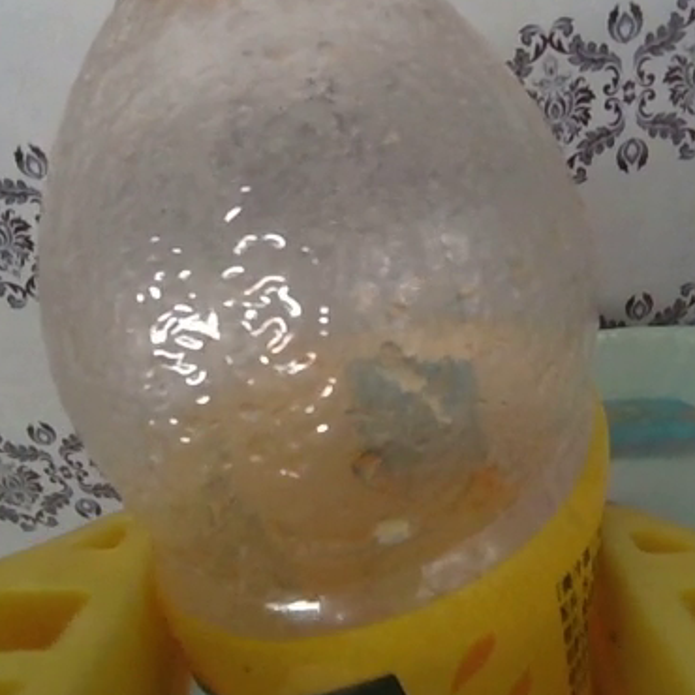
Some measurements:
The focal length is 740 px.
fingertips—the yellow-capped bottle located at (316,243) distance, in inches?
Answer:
About 1.8 inches straight-line.
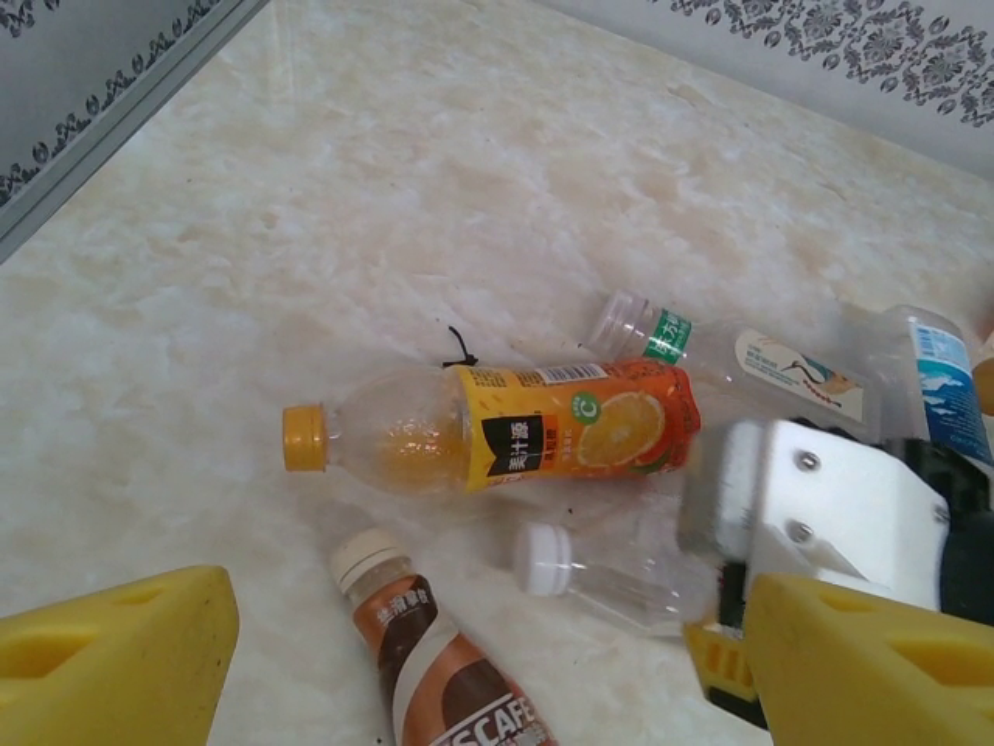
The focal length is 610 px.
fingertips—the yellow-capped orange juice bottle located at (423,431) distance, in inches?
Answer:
About 7.3 inches straight-line.
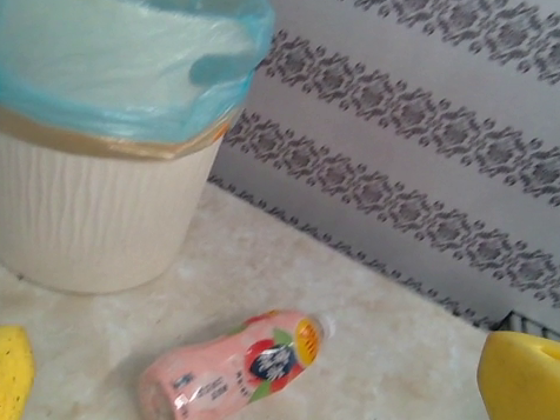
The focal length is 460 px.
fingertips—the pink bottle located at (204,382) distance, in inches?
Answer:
About 11.4 inches straight-line.
